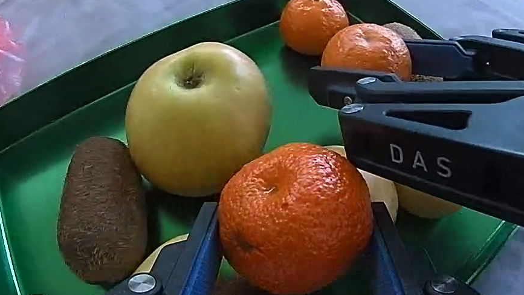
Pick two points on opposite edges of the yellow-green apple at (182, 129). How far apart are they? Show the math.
Actual size ≈ 7.1 cm
Edges: (139, 168), (256, 65)
Size in the image = √((256 − 139)² + (168 − 65)²) = 156 px
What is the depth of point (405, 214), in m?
0.176
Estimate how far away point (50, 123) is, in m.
0.198
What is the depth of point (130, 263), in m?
0.134
